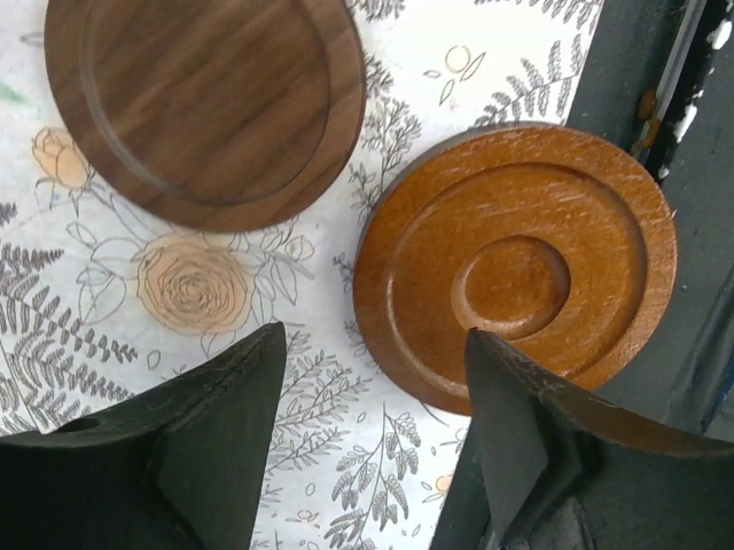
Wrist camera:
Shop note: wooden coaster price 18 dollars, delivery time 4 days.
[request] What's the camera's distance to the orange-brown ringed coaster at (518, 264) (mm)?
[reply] 167
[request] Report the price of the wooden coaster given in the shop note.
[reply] The wooden coaster costs 18 dollars.
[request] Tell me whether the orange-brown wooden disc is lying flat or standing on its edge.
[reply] It is lying flat.
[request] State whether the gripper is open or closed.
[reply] The gripper is open, with a clear gap between its two fingers.
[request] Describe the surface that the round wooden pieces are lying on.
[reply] They are on a white surface printed with flowers and leafy sprigs, with a dark area beside it.
